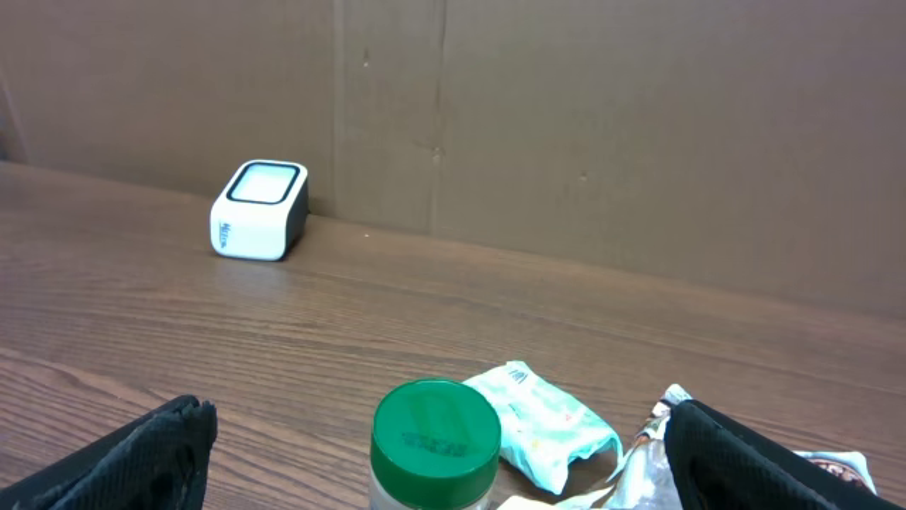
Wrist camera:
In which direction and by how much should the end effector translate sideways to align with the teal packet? right: 7.0 centimeters
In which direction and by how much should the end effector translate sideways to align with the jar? left: 0.7 centimeters
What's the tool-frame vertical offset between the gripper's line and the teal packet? down: 16.3 centimeters
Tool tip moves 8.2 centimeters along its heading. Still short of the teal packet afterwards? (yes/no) yes
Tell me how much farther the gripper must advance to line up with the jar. 9.6 centimeters
